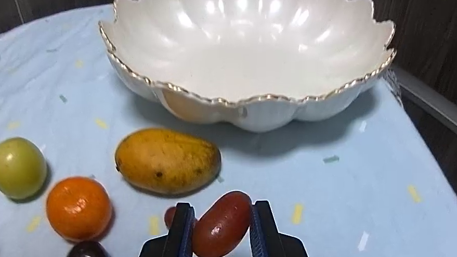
the small red oval fruit at pixel (220, 230) how wide
Give it in centimeters. Answer: About 1.6 cm, judging by the image.
Calculate the distance from the orange at pixel (79, 209) to the white scalloped bowl at pixel (240, 47). Give it in centimeters. Answer: Roughly 25.8 cm.
Estimate how far from the lens the white scalloped bowl is. Give it in centimeters. Answer: 36.4 cm.
Report the depth value at the small red oval fruit at pixel (220, 230). Give it in centimeters. Answer: Estimated at 10.7 cm.
